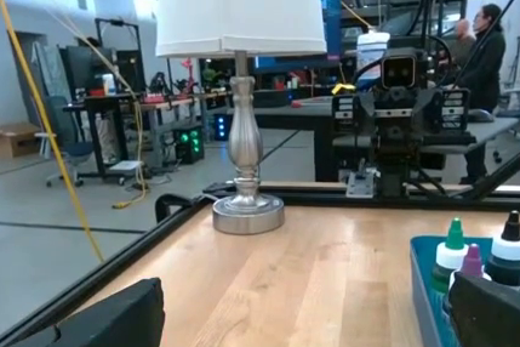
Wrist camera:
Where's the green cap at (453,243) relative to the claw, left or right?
right

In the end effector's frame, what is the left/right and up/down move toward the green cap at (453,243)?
right 146 millimetres / down 78 millimetres

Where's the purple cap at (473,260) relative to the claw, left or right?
right

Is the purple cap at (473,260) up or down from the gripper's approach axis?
down

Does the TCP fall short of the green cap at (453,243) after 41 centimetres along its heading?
no

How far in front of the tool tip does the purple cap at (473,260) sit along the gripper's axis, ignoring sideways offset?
about 160 millimetres

